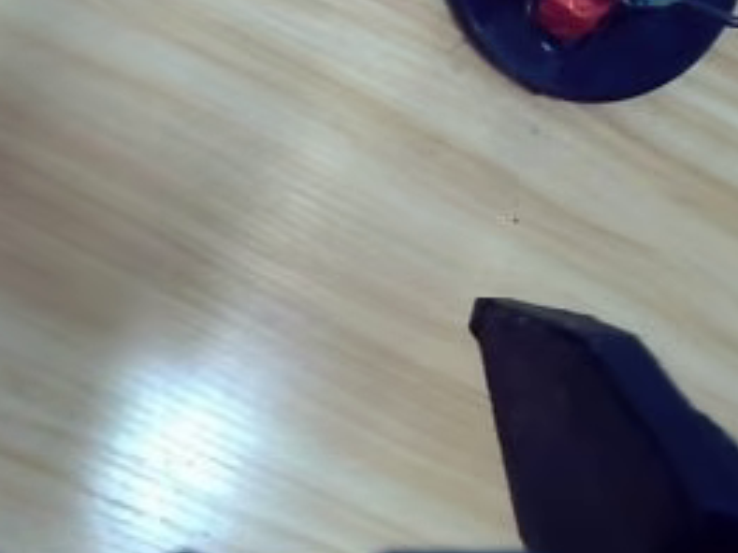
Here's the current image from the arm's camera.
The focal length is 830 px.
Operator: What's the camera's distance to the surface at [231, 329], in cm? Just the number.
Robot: 27.6
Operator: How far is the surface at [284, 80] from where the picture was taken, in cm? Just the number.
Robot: 28.5
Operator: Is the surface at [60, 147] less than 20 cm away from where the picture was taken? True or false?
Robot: False.
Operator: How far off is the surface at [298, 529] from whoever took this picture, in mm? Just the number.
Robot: 281
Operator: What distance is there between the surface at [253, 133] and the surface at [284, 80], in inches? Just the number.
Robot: 0.8
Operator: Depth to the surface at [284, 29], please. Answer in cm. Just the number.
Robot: 28.5
